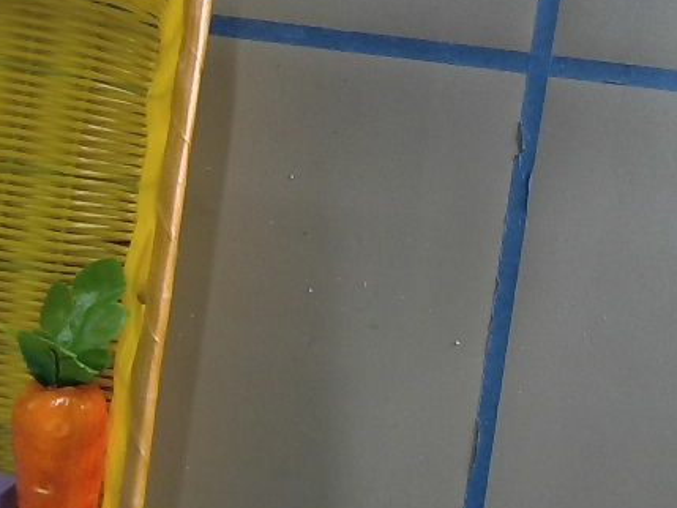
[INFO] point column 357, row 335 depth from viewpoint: 36 centimeters
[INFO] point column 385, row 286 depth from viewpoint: 36 centimeters
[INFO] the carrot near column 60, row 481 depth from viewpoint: 34 centimeters
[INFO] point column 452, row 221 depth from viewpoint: 36 centimeters
